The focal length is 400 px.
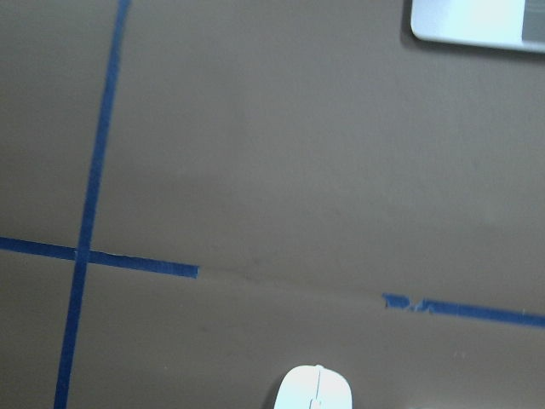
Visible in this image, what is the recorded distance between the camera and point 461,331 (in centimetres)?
30.3

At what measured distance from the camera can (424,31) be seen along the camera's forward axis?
30.3cm

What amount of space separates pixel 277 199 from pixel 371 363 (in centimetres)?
14.5

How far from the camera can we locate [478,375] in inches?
11.92

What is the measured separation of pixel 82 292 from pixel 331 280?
0.195 m

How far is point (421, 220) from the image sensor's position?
30.5 cm

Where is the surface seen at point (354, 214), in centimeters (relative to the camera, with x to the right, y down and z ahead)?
(6.3, 0.6, 30.6)

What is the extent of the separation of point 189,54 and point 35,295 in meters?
0.224

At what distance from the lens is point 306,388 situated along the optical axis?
28.8 centimetres

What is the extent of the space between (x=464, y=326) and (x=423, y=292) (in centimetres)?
4.1

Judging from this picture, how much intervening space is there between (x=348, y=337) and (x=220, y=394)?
0.108 meters

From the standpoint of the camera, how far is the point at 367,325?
12.01 inches

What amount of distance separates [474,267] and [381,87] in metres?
0.156

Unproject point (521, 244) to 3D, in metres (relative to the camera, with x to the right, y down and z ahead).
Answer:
(0.191, 0.029, 0.303)

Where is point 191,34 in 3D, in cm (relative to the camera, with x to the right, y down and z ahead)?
(-6.4, -13.5, 31.0)

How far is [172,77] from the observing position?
31.0 centimetres

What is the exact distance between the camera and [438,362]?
30.4 cm

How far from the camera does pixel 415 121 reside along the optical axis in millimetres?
306
